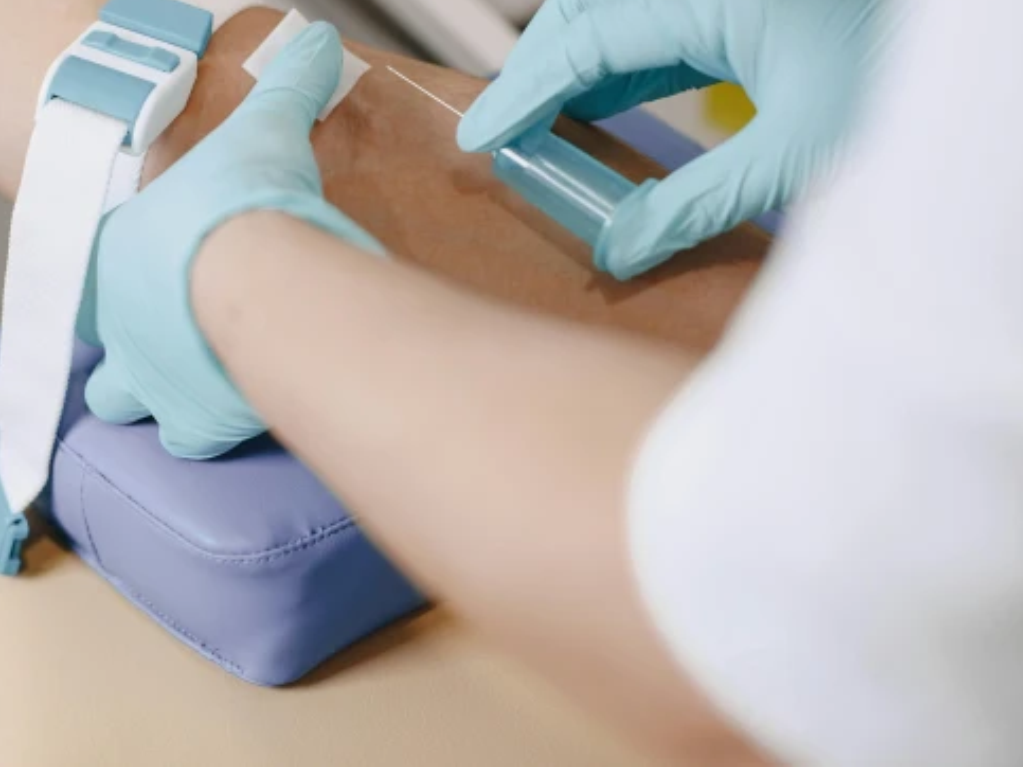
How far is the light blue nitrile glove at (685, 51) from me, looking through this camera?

I'd estimate 76.7 centimetres.

